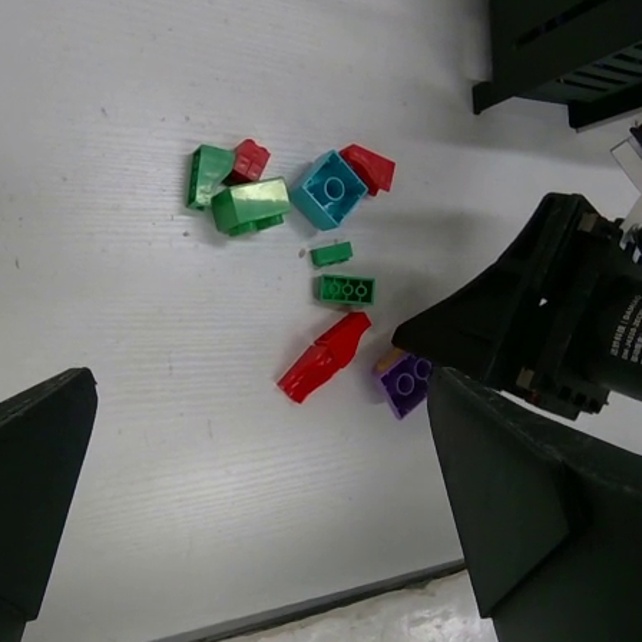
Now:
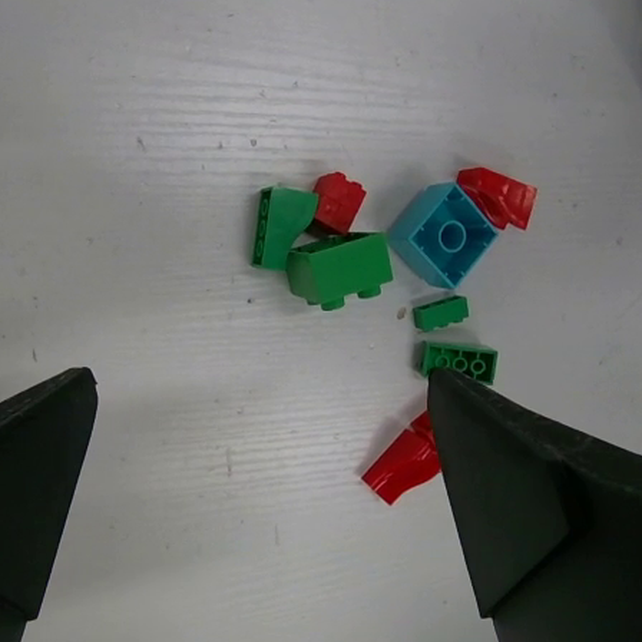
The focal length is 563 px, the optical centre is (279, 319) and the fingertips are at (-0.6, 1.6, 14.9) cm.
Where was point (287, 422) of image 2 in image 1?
[215, 332]
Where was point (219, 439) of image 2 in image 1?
[162, 344]
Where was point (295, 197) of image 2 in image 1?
[219, 154]
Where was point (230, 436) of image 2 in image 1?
[170, 342]
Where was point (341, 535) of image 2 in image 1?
[261, 430]
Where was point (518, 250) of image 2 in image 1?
[385, 210]
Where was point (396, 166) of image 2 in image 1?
[292, 144]
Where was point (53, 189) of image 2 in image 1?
[37, 140]
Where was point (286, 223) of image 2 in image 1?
[212, 173]
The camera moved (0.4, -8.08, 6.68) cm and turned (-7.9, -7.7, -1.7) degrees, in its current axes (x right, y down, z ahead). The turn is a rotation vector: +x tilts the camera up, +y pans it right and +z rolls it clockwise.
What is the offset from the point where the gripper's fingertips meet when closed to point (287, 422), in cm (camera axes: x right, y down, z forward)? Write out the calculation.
Match in image 1: (215, 332)
Lens distortion: small
With the camera's turn undone = (215, 332) rotated by (7.9, 7.7, 1.7) degrees = (292, 253)
Disparity in y = 253 - 422 = -169 px
Pixels from centre = 253 - 319 = -66 px
Depth = (focal length * move down - pixels from centre * move ahead) / disparity = (563 * (-8.08) - (-66) * 6.68) / (-169) = (-4549.04 - (-440.88)) / (-169) = -4108.16 / (-169) = 24.3 cm
Right of the camera = (x - centre x) * depth / focal length = (287 - 279) * 24.3 / 563 = 0.3 cm
Down from the camera = (y - centre y) * depth / focal length = (422 - 319) * 24.3 / 563 = 4.4 cm
From the fingertips = (right, down, depth) - fingertips = (0.3, 4.4, 24.3) - (-0.6, 1.6, 14.9) = (0.9, 2.8, 9.4) cm
Between the fingers? no
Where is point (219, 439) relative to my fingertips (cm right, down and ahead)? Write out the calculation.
Match in image 1: (162, 344)
Lens distortion: small
With the camera's turn undone = (162, 344) rotated by (7.9, 7.7, 1.7) degrees = (240, 264)
Disparity in y = 264 - 439 = -175 px
Pixels from centre = 264 - 319 = -55 px
Depth = (focal length * move down - pixels from centre * move ahead) / disparity = (563 * (-8.08) - (-55) * 6.68) / (-175) = (-4549.04 - (-367.4)) / (-175) = -4181.64 / (-175) = 23.9 cm
Right of the camera = (x - centre x) * depth / focal length = (219 - 279) * 23.9 / 563 = -2.5 cm
Down from the camera = (y - centre y) * depth / focal length = (439 - 319) * 23.9 / 563 = 5.1 cm
From the fingertips = (right, down, depth) - fingertips = (-2.5, 5.1, 23.9) - (-0.6, 1.6, 14.9) = (-1.9, 3.5, 9.0) cm
Between the fingers? no
